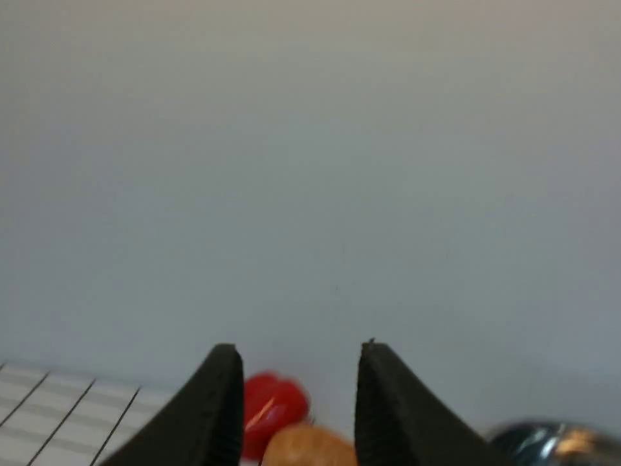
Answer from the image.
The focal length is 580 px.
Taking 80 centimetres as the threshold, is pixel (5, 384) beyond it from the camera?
no

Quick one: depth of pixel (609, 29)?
54.6 centimetres

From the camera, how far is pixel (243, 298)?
57.9 centimetres

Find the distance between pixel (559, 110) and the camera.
55.7 centimetres

